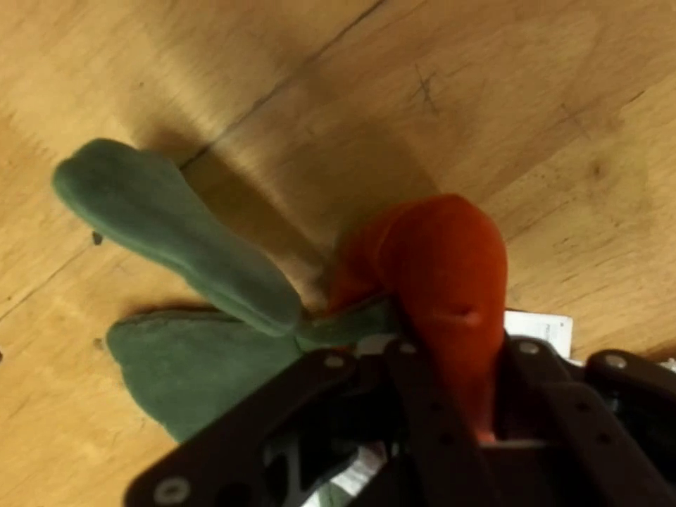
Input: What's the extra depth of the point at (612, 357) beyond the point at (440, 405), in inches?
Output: around 0.9 inches
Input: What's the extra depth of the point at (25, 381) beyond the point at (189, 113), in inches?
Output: around 1.8 inches
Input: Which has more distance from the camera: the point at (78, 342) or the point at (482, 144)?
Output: the point at (78, 342)
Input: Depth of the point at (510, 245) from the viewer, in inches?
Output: around 7.6 inches
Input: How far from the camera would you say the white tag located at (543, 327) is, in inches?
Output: around 8.0 inches
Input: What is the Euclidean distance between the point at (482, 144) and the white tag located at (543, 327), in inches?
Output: around 3.1 inches
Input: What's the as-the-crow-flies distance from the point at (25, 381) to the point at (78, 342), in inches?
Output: around 1.4 inches
